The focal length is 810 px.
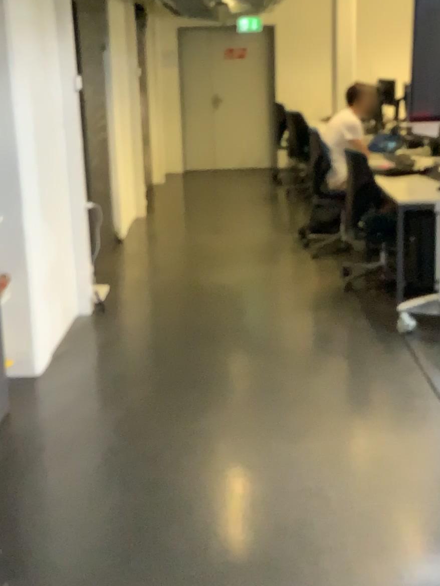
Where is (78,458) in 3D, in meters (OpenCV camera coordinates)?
(-0.57, 0.66, 3.36)

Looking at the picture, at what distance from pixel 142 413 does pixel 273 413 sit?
597mm

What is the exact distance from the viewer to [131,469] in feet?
10.7

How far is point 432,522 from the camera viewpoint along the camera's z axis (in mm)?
2841

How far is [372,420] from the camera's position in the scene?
3587 millimetres

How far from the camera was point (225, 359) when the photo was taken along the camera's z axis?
14.2 ft

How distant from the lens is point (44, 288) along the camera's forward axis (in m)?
4.42

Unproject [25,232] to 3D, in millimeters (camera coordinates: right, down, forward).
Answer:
(-971, -304, 4046)

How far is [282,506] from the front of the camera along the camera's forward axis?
2.96 m

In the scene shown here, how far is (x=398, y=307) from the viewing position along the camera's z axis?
188 inches

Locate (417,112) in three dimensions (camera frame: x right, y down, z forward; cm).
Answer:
(100, -91, 400)

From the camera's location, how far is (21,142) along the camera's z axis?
3.90m

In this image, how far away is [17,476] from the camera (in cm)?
323

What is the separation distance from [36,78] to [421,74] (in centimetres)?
195
